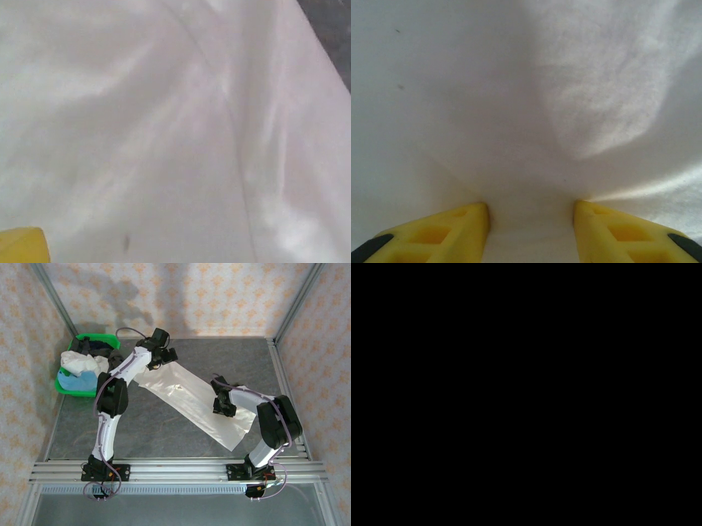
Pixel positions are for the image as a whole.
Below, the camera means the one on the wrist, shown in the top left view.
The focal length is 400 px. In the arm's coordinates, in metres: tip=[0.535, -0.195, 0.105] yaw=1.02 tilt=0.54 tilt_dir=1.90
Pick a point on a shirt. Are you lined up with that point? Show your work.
Shirt: pixel (120, 99)
Spot straight below the gripper: (172, 160)
Gap right in the picture ≈ -0.022 m
Gap up in the picture ≈ 0.029 m
Picture right, in the arm's axes = (cos(yaw), sin(yaw)) = (cos(1.02), sin(1.02)) = (0.523, 0.852)
Picture up, in the arm's axes = (-sin(yaw), cos(yaw)) = (-0.852, 0.523)
Move = gap right × picture right + gap up × picture up = -0.022 × (0.523, 0.852) + 0.029 × (-0.852, 0.523) = (-0.036, -0.004) m
New position = tip + move = (0.535, -0.195) + (-0.036, -0.004) = (0.499, -0.199) m
Distance to move = √((-0.036)² + (-0.004)²) = 0.036 m
Lined up (within 0.02 m)? 0.036 ≥ 0.02, so no
